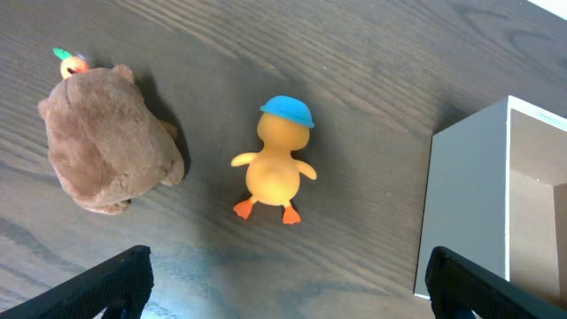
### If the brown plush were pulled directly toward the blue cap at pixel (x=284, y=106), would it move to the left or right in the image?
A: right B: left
A

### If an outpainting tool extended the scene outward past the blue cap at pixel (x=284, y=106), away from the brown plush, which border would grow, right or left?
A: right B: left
A

